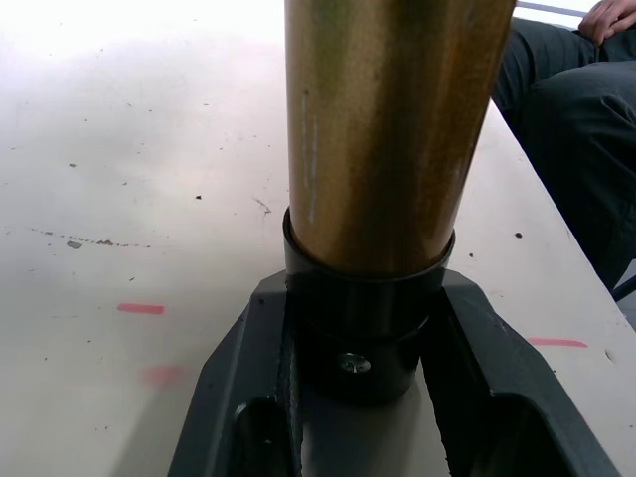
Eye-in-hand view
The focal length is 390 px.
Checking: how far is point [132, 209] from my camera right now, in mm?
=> 126
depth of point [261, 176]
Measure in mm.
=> 143
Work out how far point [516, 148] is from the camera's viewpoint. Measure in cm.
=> 17.2
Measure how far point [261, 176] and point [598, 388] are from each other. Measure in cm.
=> 11.8
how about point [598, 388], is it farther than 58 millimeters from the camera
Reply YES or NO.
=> YES
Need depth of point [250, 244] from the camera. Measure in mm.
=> 120
